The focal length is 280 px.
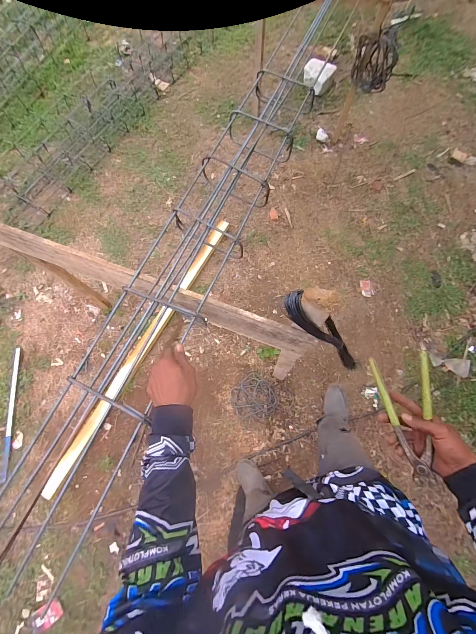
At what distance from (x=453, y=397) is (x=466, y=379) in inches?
5.29

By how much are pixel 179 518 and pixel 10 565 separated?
1407mm

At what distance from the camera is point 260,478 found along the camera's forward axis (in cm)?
124.2

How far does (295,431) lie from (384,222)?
1.297m

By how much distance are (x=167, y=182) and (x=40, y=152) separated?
30.61 inches

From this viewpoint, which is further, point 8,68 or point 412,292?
point 8,68

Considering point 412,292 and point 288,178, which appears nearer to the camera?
point 412,292

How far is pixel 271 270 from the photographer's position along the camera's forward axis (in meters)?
1.536

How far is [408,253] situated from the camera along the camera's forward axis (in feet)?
5.265

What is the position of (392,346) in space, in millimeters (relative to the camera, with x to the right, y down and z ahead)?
(782, 152, 1414)

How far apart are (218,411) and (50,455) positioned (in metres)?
0.815

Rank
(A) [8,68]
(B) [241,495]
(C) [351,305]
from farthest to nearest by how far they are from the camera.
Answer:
(A) [8,68]
(C) [351,305]
(B) [241,495]

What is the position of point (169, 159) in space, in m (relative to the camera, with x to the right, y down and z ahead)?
(-0.444, -1.015, 1.794)

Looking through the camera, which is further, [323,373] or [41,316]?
[41,316]

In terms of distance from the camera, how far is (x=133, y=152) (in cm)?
178.1

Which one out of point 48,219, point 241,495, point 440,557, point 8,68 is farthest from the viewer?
point 8,68

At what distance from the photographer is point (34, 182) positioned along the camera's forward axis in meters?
1.664

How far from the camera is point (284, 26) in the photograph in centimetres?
196.9

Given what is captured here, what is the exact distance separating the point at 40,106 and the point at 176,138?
36.34 inches

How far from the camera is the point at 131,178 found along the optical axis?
5.683 ft

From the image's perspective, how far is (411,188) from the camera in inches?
67.52

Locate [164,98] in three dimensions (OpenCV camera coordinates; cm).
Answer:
(-49.7, -147.5, 188.4)

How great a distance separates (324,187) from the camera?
1745 millimetres
